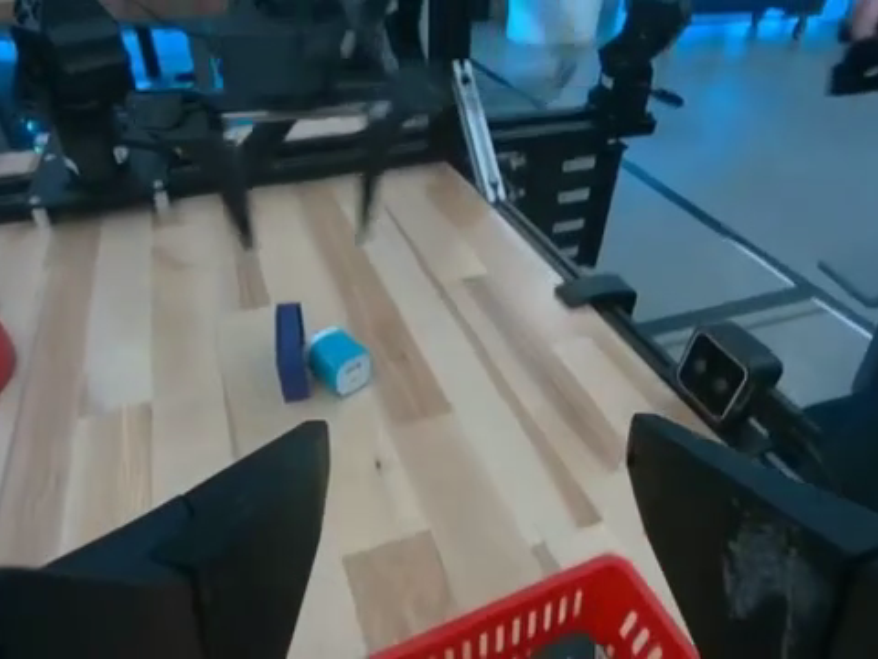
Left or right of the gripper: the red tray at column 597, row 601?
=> right
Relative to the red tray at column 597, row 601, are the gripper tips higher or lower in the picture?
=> higher
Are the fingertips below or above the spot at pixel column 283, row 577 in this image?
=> above
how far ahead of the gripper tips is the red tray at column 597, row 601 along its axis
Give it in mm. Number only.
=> 88
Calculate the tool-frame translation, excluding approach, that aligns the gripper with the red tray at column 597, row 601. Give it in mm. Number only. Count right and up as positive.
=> [55, -124]
